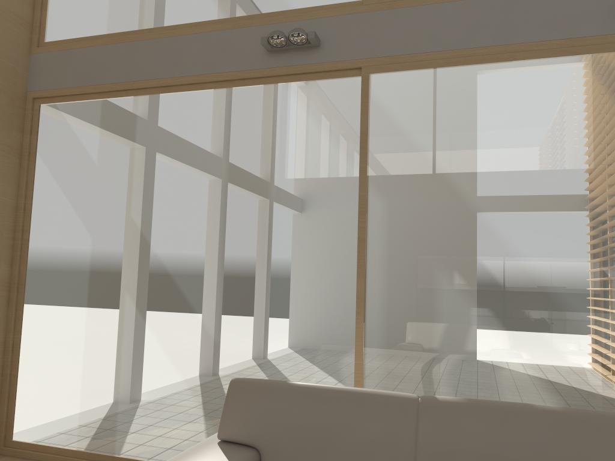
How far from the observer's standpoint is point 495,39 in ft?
10.1

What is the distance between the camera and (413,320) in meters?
3.06

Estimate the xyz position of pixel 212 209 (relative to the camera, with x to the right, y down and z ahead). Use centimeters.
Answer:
(-63, -14, 355)

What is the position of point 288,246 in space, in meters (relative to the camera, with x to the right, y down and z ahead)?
(-0.12, 0.10, 3.36)

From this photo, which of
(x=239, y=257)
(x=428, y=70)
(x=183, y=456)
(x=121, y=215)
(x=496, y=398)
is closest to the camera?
(x=183, y=456)

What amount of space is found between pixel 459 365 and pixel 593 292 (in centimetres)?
80

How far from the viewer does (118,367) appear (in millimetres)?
3644

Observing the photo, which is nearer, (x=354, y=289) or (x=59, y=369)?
(x=354, y=289)

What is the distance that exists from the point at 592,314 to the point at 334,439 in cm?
154

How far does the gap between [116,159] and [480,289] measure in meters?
2.62

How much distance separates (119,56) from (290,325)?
7.61 feet

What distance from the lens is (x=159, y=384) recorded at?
11.6 feet

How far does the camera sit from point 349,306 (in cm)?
320

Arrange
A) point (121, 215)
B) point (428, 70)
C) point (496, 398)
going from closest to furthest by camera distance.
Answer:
point (496, 398) < point (428, 70) < point (121, 215)

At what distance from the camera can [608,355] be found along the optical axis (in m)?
2.74

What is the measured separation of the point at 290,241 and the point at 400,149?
0.88m

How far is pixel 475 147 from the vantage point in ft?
10.0

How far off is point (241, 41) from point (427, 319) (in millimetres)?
2178

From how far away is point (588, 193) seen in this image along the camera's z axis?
9.34ft

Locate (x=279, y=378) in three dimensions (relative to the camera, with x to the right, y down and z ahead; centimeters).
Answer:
(-17, 91, 329)

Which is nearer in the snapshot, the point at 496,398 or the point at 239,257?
the point at 496,398

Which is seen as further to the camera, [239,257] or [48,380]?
[48,380]

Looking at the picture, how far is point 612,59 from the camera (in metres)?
2.88
